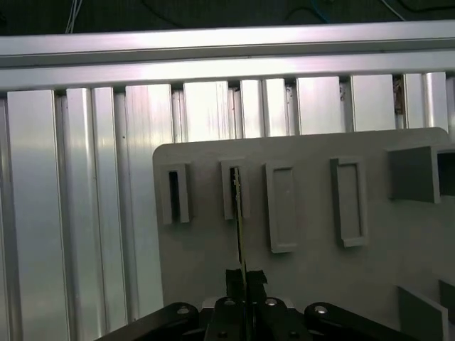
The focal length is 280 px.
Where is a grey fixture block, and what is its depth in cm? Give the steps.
Position in the image: (422, 170)
Endpoints: (421, 146), (424, 201)
Apparent span = √((424 - 421)² + (201 - 146)²) = 55 px
True span ≈ 3.3 cm
Depth = focal length × true span / apparent span = 280 × 3.3 / 55 = 16.8 cm
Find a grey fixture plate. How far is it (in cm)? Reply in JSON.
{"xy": [402, 248], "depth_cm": 19.3}
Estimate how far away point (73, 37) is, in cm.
19.0
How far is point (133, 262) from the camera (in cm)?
19.4
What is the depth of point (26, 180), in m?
0.190
